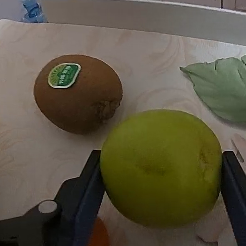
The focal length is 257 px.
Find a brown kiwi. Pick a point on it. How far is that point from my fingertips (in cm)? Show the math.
Where the fingertips would meet: at (162, 163), depth ≈ 12.9 cm
Brown kiwi: at (76, 96), depth ≈ 13.3 cm
Ahead = object depth - fingertip depth = 13.3 - 12.9 = 0.4 cm
Right of the fingertips ≈ -4.7 cm
Down from the fingertips ≈ -3.5 cm
Total distance = sqrt(ahead^2 + right^2 + down^2) = sqrt(0.4^2 + (-4.7)^2 + (-3.5)^2) = 5.9 cm
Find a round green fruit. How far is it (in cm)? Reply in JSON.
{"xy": [160, 183], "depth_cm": 8.9}
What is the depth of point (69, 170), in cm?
14.5
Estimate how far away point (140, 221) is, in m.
0.097
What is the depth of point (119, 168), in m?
0.095
